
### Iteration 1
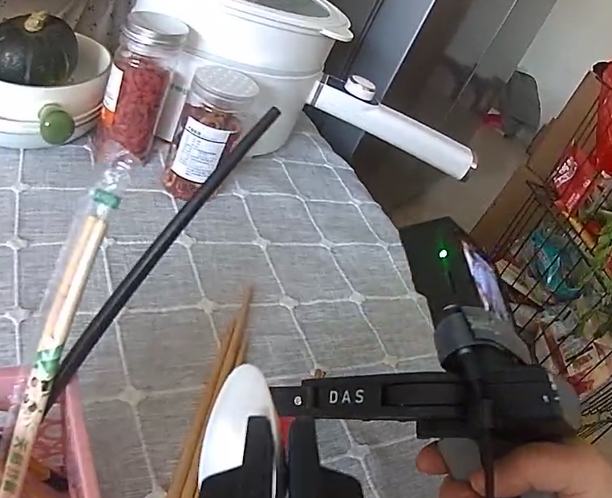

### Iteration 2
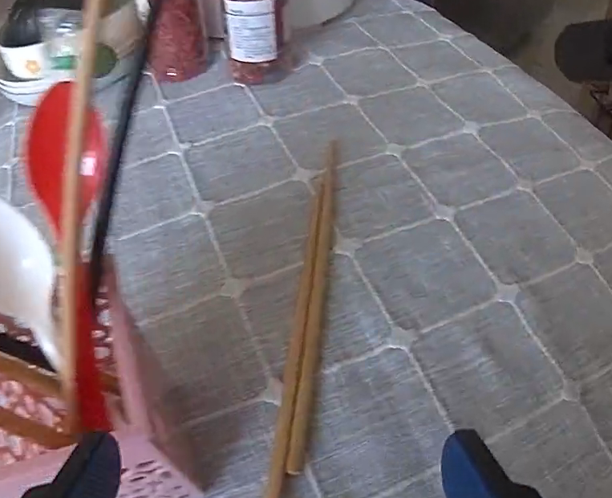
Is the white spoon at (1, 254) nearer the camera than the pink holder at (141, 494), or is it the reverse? The white spoon.
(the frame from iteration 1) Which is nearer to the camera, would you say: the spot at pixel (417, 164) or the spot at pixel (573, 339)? The spot at pixel (573, 339).
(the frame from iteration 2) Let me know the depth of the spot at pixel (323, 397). 9.3 in.
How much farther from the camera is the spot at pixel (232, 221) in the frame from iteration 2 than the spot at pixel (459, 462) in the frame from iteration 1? 4.6 in.
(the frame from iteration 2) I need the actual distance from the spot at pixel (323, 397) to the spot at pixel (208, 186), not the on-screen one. 6.7 in.
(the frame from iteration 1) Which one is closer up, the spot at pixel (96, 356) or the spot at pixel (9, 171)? The spot at pixel (96, 356).
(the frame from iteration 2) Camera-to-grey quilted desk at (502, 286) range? 10.8 in.
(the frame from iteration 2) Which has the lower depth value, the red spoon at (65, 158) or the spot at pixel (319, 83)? The red spoon at (65, 158).
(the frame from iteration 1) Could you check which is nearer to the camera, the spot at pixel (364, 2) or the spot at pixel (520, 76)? The spot at pixel (364, 2).
